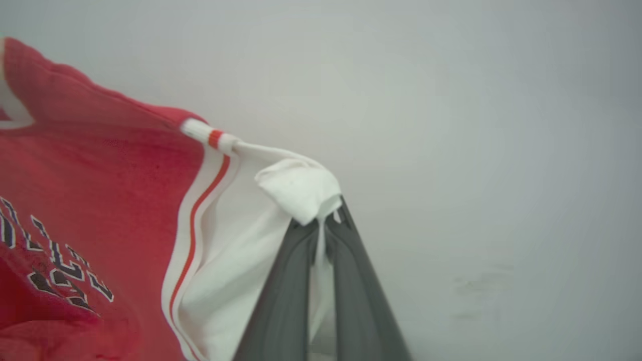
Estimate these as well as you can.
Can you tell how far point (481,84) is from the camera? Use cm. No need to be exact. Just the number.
32
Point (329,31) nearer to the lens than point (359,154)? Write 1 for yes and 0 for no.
1
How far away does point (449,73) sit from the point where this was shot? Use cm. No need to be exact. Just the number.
31
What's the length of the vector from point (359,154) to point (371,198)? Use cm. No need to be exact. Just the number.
8
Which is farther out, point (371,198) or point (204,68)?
point (371,198)
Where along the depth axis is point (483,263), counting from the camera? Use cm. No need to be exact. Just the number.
33
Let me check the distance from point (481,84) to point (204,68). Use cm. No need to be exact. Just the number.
37
